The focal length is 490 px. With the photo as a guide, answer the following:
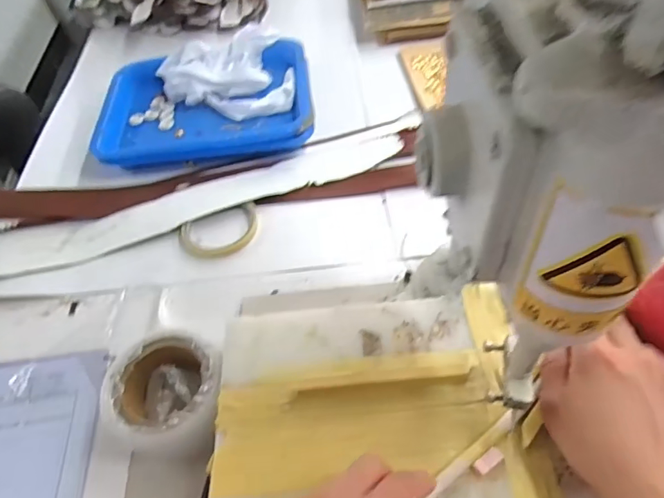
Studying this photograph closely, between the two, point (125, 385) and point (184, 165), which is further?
point (184, 165)

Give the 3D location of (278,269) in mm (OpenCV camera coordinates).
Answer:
(-57, 23, 525)

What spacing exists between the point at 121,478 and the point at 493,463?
0.30m

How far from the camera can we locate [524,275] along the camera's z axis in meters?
0.22

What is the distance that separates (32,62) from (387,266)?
1.84 meters

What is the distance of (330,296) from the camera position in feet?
1.64

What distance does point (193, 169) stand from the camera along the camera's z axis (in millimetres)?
619

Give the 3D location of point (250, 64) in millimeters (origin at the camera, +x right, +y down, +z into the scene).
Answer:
(-117, -264, 697)

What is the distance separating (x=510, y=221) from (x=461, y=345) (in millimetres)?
211

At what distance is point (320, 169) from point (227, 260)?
16.1 centimetres

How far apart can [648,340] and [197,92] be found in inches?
23.14

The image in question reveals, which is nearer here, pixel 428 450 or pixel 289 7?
pixel 428 450

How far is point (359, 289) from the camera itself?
50.1 centimetres

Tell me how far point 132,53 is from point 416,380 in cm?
72.2

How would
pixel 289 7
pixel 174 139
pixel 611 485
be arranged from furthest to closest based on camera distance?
pixel 289 7
pixel 174 139
pixel 611 485

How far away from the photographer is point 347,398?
0.37 meters

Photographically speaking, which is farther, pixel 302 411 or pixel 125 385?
pixel 125 385

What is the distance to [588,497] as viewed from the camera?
0.31 metres

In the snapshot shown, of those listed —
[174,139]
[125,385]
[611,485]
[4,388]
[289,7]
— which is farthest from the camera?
[289,7]

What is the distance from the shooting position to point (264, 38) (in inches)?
28.11

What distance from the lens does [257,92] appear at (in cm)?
67.3

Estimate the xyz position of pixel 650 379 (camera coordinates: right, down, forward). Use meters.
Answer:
(0.192, 0.079, 0.293)

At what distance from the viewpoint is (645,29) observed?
14.0cm
